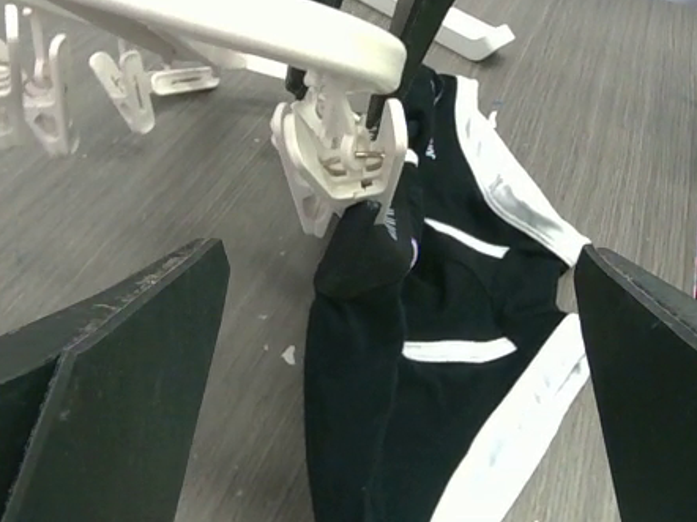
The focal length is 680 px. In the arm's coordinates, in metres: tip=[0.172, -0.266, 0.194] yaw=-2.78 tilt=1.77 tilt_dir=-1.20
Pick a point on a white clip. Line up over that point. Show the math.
White clip: pixel (341, 163)
Where the gripper would land: below the image
Offset right in the image ≈ -0.015 m
Offset up in the image ≈ 0.031 m
Image right, in the arm's axes = (cos(yaw), sin(yaw)) = (cos(-2.78), sin(-2.78)) = (-0.935, -0.354)
Image up, in the arm's axes = (-sin(yaw), cos(yaw)) = (0.354, -0.935)
Move = offset right × image right + offset up × image up = -0.015 × (-0.935, -0.354) + 0.031 × (0.354, -0.935) = (0.025, -0.024) m
New position = tip + move = (0.172, -0.266) + (0.025, -0.024) = (0.197, -0.290) m
Length of the move = √(0.025² + (-0.024)²) = 0.035 m
Lined up already (within 0.02 m)? 0.035 ≥ 0.02, so no
